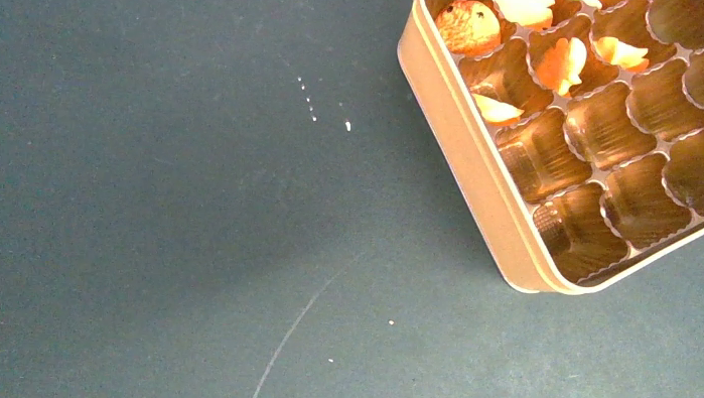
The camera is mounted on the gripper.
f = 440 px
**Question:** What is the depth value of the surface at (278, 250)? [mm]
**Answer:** About 246 millimeters

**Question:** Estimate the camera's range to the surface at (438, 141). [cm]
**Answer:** About 26.1 centimeters

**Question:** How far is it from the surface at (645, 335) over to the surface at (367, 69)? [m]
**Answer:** About 0.234 meters

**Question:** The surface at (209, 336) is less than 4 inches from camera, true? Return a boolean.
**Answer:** False

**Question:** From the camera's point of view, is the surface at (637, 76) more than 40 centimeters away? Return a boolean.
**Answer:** False

